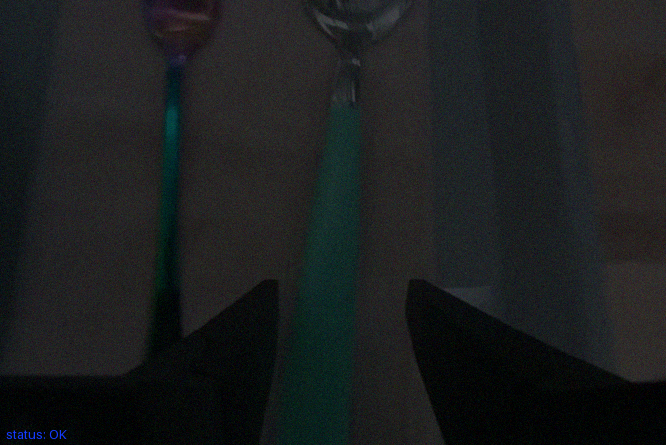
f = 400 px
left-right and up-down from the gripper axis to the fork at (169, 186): left by 52 mm, up by 24 mm
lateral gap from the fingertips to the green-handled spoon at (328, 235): left by 4 mm
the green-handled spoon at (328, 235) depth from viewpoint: 112 mm
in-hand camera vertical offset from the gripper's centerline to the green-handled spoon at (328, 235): up by 14 mm
